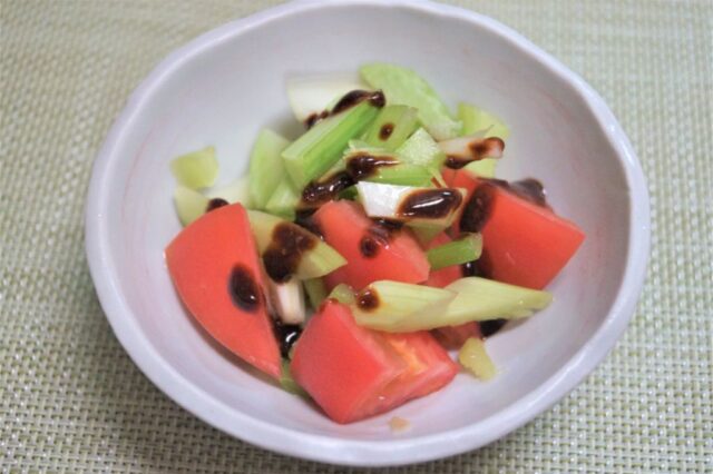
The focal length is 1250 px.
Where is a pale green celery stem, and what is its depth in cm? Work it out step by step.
Location: (325, 144)
Edges: (289, 174), (371, 104)
Size in the image = sqrt((371 - 289)^2 + (174 - 104)^2) = 108 px
Physical size ≈ 2.8 cm
Distance = focal length * physical size / size in the image = 1250 * 2.8 / 108 = 32.4 cm
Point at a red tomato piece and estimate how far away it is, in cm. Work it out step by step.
Location: (226, 284)
Edges: (197, 219), (275, 377)
Size in the image = sqrt((275 - 197)^2 + (377 - 219)^2) = 176 px
Physical size ≈ 4.4 cm
Distance = focal length * physical size / size in the image = 1250 * 4.4 / 176 = 31.2 cm
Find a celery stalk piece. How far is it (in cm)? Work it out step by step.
Location: (491, 300)
Edges: (441, 312), (552, 298)
Size in the image = sqrt((552 - 441)^2 + (312 - 298)^2) = 112 px
Physical size ≈ 2.8 cm
Distance = focal length * physical size / size in the image = 1250 * 2.8 / 112 = 31.2 cm
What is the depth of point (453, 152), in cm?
32.9
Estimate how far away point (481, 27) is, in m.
0.341
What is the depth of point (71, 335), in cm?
35.9
